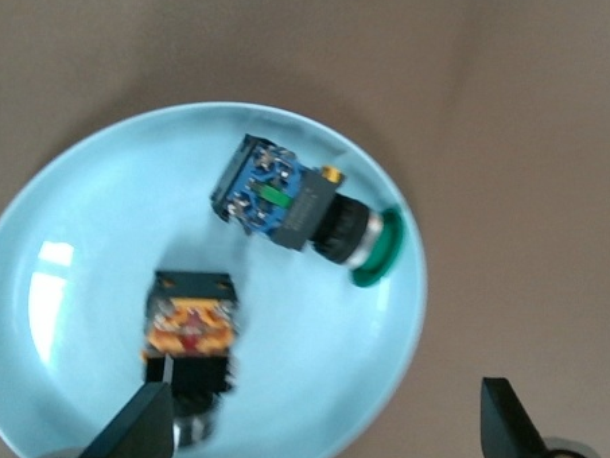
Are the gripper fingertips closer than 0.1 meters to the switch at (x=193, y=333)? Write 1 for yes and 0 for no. 1
